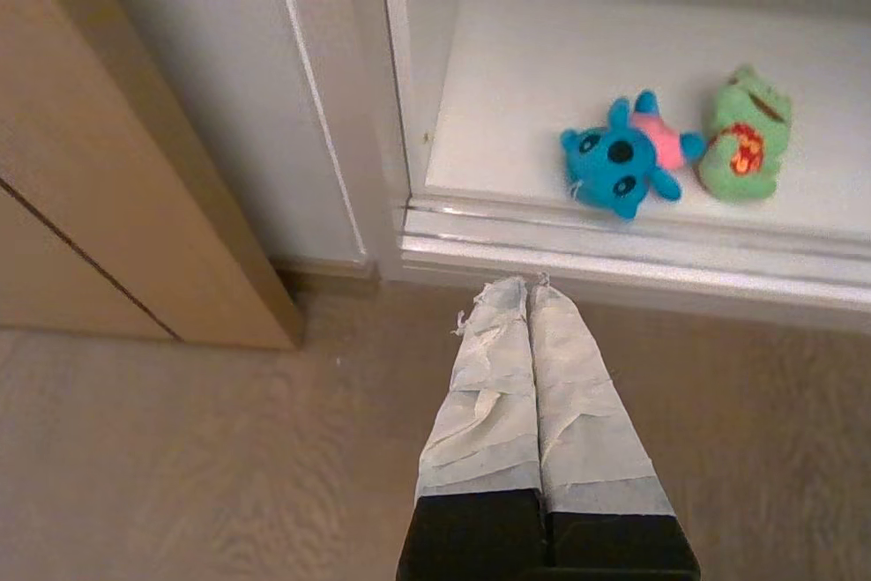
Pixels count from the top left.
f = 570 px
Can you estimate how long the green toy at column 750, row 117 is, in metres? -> Approx. 0.163 metres.
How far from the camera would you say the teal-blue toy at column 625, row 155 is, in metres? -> Approx. 0.692 metres.
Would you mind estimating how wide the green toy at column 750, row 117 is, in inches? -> Approx. 4.1 inches.
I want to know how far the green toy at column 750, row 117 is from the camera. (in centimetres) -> Approx. 71.9 centimetres.
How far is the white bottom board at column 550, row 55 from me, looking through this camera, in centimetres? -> Approx. 85.4 centimetres.
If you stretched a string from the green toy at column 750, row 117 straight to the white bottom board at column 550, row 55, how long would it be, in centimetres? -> Approx. 30.5 centimetres.
